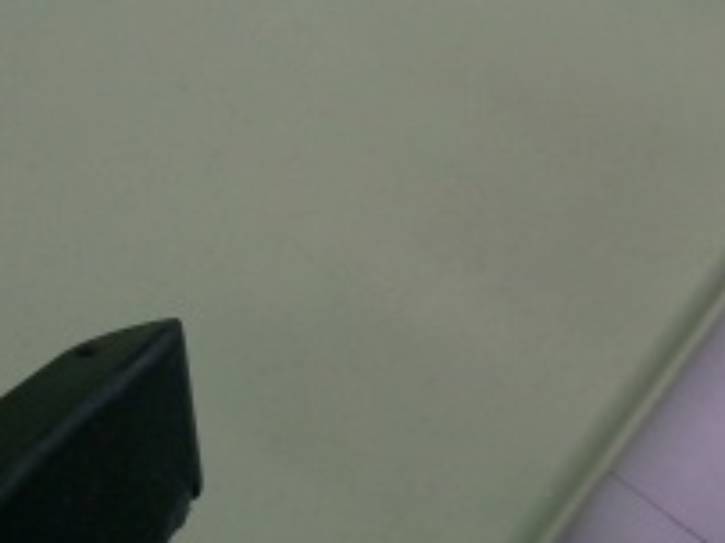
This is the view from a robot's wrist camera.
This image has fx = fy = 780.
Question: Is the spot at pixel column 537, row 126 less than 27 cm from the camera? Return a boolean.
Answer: true

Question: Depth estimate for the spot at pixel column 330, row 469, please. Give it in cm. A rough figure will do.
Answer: 16 cm

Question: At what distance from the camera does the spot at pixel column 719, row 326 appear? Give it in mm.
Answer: 164 mm

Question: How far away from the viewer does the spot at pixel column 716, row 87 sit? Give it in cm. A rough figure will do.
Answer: 19 cm

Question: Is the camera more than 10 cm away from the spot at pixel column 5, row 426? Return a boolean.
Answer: false

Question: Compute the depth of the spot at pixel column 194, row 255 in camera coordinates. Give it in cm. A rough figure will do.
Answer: 19 cm

